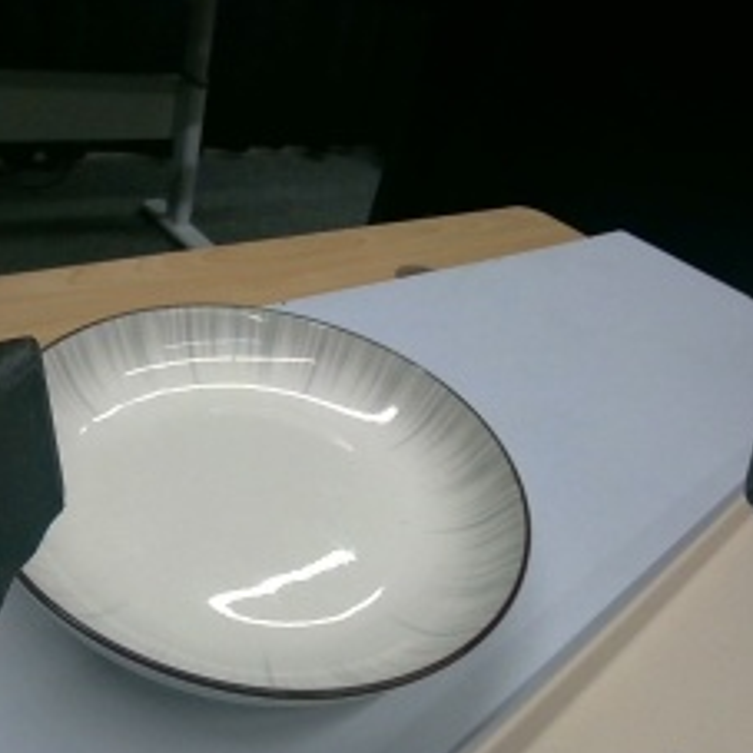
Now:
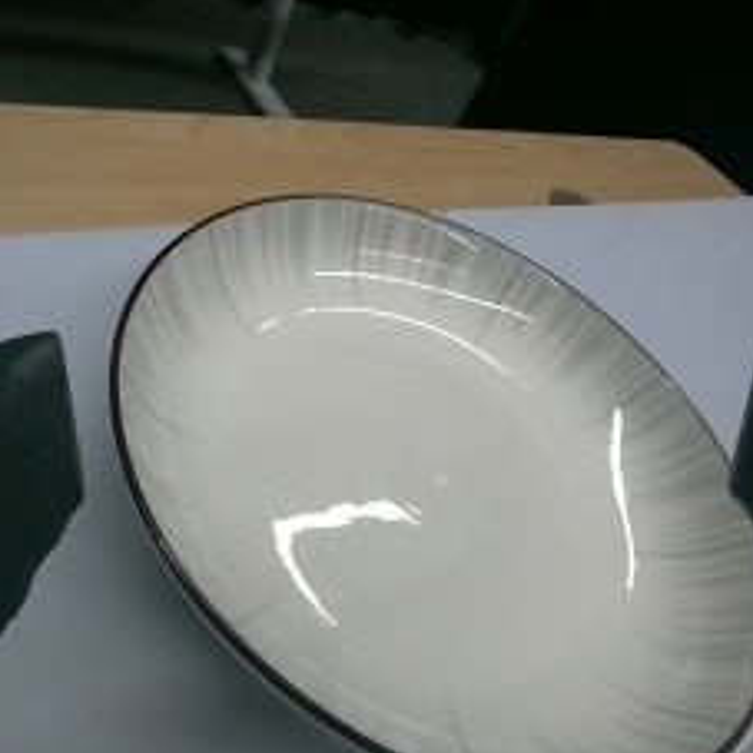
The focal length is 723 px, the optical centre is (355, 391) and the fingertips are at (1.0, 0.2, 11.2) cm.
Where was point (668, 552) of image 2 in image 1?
[460, 526]
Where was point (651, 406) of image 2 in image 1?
[445, 418]
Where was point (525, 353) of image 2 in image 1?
[345, 396]
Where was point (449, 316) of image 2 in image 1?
[278, 379]
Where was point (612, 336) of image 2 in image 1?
[407, 370]
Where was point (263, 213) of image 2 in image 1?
[102, 330]
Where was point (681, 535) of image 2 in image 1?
[470, 512]
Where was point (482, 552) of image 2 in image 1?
[307, 552]
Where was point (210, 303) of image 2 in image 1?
[64, 403]
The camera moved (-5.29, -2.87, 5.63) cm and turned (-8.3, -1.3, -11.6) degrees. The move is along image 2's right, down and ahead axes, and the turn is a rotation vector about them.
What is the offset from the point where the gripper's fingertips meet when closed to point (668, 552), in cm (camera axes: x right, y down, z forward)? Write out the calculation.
Match in image 1: (460, 526)
Lens distortion: small
Without the rotation = (460, 526) rotated by (8.3, 1.3, 11.6) degrees = (456, 440)
Disparity in x = 456 - 668 = -212 px
Pixels from centre = 456 - 355 = 101 px
Depth = (focal length × move right - pixels from centre × move ahead) / disparity = (723 × (-5.29) - 101 × 5.63) / (-212) = (-3824.67 - 568.63) / (-212) = -4393.3 / (-212) = 20.7 cm
Right of the camera = (x - centre x) × depth / focal length = (668 - 355) × 20.7 / 723 = 9.0 cm
Down from the camera = (y - centre y) × depth / focal length = (552 - 391) × 20.7 / 723 = 4.6 cm
Offset = (right, down, depth) - fingertips = (9.0, 4.6, 20.7) - (1.0, 0.2, 11.2) = (8.0, 4.4, 9.5) cm
Between the fingers? no
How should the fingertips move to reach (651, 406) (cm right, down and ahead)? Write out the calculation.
Match in image 1: (445, 418)
Lens distortion: small
Without the rotation = (445, 418) rotated by (8.3, 1.3, 11.6) degrees = (465, 333)
Disparity in x = 465 - 651 = -186 px
Pixels from centre = 465 - 355 = 110 px
Depth = (focal length × move right - pixels from centre × move ahead) / disparity = (723 × (-5.29) - 110 × 5.63) / (-186) = (-3824.67 - 619.3) / (-186) = -4443.97 / (-186) = 23.9 cm
Right of the camera = (x - centre x) × depth / focal length = (651 - 355) × 23.9 / 723 = 9.8 cm
Down from the camera = (y - centre y) × depth / focal length = (406 - 391) × 23.9 / 723 = 0.5 cm
Offset = (right, down, depth) - fingertips = (9.8, 0.5, 23.9) - (1.0, 0.2, 11.2) = (8.8, 0.3, 12.7) cm
Between the fingers? no
